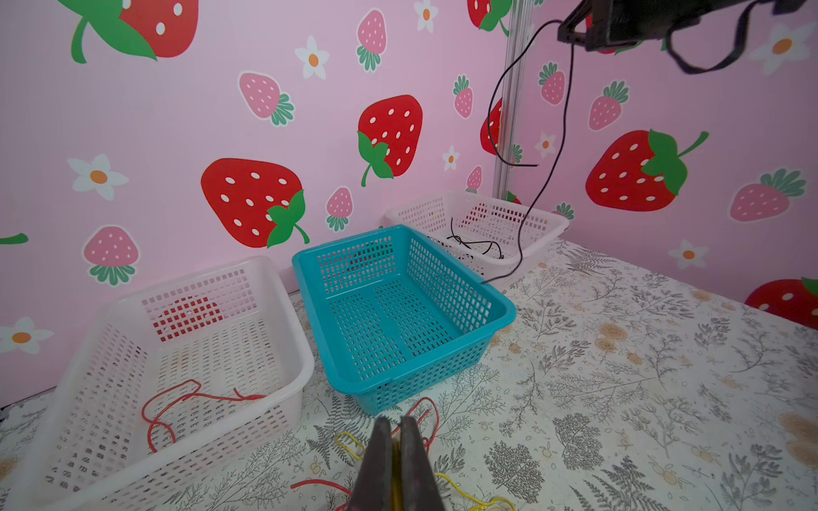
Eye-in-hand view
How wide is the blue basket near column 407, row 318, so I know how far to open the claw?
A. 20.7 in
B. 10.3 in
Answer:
B
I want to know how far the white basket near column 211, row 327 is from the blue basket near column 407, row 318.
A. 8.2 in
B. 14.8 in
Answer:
B
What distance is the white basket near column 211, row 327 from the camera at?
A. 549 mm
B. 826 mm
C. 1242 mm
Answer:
A
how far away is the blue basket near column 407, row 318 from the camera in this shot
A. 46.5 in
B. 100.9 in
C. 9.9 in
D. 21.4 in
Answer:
D
